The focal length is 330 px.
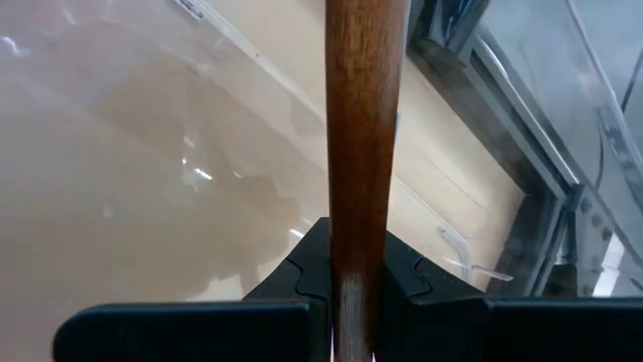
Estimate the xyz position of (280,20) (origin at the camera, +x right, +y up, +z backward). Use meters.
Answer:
(-0.014, 0.058, -0.120)

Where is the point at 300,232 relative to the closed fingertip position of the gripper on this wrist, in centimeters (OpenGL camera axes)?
(-1.8, -0.2, -2.0)

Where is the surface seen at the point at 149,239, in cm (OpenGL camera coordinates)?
(-5.4, -1.9, -10.3)

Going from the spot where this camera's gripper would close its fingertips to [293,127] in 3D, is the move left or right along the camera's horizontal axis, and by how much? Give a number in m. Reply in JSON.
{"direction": "left", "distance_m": 0.020}

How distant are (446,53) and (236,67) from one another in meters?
0.09

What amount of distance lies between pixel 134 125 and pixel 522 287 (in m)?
0.21

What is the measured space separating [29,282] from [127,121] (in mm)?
51

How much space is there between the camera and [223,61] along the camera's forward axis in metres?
0.11

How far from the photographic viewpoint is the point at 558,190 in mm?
198

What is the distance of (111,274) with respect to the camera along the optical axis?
0.323 feet

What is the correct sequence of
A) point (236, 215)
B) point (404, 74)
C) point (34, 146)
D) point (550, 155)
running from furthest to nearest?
point (550, 155)
point (404, 74)
point (236, 215)
point (34, 146)

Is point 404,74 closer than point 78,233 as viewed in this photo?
No

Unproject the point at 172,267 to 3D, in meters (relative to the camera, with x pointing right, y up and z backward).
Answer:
(-0.048, -0.029, -0.107)

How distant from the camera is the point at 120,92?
9.7 cm

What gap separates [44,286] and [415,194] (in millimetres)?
144

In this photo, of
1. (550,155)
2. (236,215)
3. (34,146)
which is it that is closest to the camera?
(34,146)

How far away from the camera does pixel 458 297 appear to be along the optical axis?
2.43 inches

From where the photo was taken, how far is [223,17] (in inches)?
4.32

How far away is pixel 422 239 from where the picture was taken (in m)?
0.17

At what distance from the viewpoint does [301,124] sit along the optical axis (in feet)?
0.42

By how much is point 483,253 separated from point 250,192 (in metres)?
0.15

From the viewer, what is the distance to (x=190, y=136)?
107mm

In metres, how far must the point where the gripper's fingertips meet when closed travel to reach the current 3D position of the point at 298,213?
0.03

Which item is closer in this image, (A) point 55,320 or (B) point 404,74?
(A) point 55,320

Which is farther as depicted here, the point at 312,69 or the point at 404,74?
the point at 404,74

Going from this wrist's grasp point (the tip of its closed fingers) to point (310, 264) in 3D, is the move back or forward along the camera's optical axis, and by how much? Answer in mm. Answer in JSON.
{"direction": "back", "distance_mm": 37}

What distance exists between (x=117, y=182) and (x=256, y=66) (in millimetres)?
59
